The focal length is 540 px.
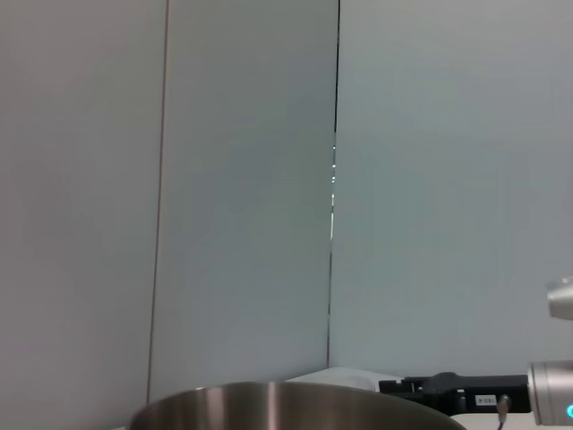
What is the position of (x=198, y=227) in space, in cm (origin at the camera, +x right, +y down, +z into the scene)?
(-10.7, 1.3, 70.7)

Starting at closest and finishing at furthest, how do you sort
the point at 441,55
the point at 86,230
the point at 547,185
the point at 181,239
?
the point at 86,230 < the point at 181,239 < the point at 547,185 < the point at 441,55

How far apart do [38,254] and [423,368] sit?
596mm

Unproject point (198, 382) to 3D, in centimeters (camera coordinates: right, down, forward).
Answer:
(-10.6, 21.3, 70.5)

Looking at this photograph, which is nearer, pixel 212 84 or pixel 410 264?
pixel 212 84

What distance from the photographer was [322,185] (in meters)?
0.940

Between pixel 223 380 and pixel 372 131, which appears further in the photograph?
pixel 372 131

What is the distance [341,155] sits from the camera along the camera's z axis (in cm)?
96.1

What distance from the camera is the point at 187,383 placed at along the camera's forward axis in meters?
0.691

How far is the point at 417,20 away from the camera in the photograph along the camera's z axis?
905mm

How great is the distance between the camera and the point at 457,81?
0.861 m

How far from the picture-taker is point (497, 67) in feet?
2.724

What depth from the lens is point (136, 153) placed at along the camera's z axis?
62.8cm

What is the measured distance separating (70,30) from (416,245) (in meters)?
0.586

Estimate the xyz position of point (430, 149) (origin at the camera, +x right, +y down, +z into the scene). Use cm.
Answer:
(24.0, -10.9, 87.7)

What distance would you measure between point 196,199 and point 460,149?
42.3cm

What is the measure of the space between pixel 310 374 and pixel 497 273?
329mm

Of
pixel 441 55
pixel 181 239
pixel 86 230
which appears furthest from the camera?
pixel 441 55

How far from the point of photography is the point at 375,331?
90.6 cm

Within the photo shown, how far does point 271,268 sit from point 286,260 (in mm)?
40

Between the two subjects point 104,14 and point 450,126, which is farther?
point 450,126

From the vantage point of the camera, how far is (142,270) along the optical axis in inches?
25.03

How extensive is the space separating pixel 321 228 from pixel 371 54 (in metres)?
0.313
